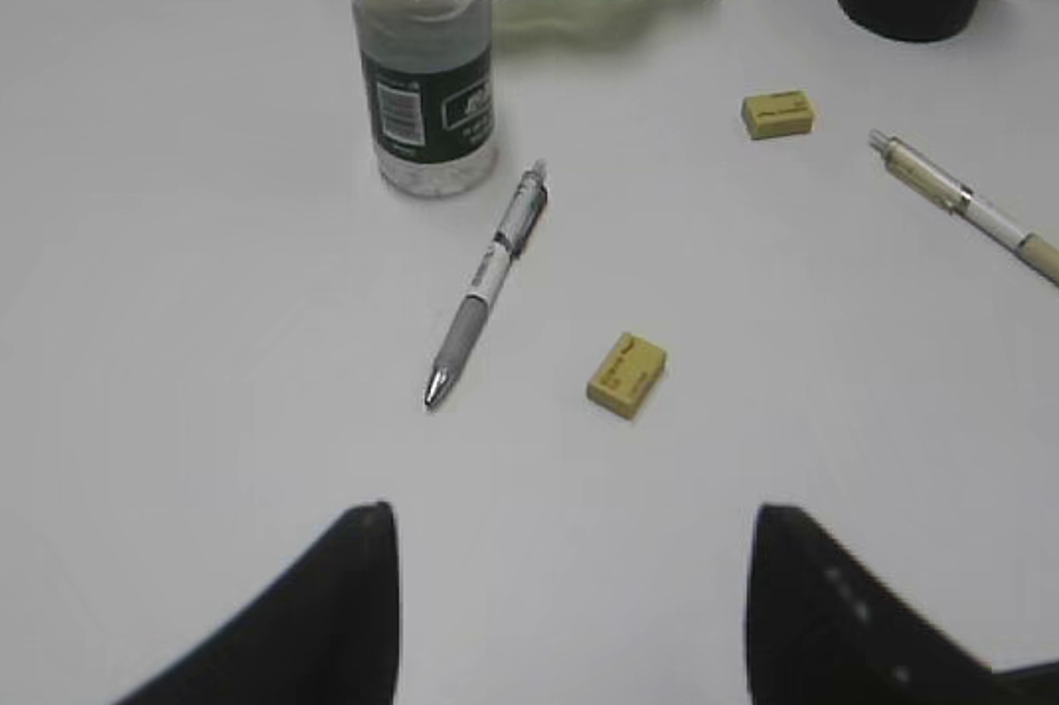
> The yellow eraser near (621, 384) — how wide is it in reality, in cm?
2.1
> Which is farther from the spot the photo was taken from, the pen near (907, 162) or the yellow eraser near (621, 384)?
pen
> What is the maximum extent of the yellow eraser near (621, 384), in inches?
1.3
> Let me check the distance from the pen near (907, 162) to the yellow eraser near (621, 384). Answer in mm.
199
